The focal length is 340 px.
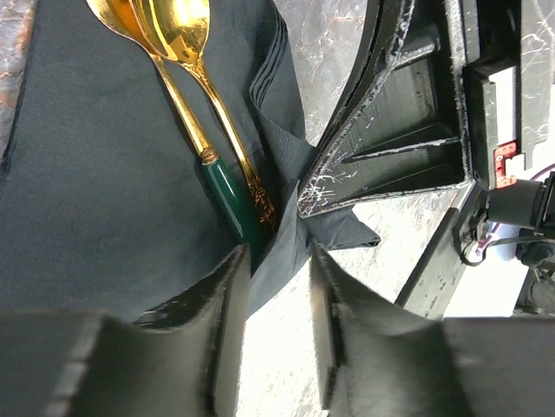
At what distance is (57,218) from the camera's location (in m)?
0.119

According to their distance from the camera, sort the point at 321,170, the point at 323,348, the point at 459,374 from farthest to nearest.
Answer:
the point at 321,170, the point at 323,348, the point at 459,374

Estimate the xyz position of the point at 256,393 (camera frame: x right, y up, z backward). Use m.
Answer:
(-0.016, -0.115, -0.212)

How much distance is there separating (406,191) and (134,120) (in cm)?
12.1

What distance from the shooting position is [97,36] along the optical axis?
117 mm

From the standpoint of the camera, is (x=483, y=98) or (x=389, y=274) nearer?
(x=483, y=98)

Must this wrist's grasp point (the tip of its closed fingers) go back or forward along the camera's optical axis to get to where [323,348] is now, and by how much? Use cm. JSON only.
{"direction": "back", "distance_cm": 5.5}

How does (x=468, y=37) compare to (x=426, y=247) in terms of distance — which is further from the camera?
(x=426, y=247)

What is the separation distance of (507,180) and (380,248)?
164mm

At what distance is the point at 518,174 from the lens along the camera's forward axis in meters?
0.134

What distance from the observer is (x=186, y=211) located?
154mm

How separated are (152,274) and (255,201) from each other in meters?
0.060

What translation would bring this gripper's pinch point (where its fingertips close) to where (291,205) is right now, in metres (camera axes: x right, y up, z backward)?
(0.006, 0.021, -0.019)

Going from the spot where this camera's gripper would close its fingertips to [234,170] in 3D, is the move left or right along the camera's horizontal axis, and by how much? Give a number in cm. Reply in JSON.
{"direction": "left", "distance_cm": 2.2}

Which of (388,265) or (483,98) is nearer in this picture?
(483,98)

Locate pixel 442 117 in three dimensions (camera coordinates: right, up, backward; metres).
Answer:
(0.068, 0.039, -0.143)

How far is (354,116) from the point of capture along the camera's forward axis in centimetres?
14.1

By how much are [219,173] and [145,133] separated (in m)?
0.035

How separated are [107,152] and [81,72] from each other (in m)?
0.028

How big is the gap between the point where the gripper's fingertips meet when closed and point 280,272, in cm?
3.9

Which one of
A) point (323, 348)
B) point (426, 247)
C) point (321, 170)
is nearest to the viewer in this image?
point (323, 348)

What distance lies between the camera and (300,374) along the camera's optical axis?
0.242m

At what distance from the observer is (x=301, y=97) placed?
193mm

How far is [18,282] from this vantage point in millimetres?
114

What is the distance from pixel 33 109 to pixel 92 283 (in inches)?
2.58

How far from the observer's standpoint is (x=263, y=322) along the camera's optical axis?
20.5cm

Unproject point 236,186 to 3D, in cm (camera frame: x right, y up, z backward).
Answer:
(-2.2, 1.1, -16.2)
